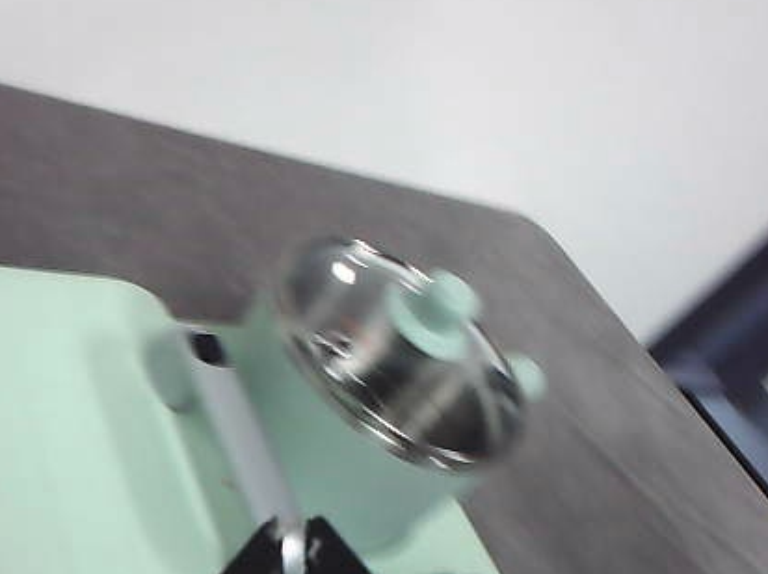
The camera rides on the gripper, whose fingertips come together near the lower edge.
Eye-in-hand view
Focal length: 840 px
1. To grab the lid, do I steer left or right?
Right
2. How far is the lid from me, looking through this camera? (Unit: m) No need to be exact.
0.43 m
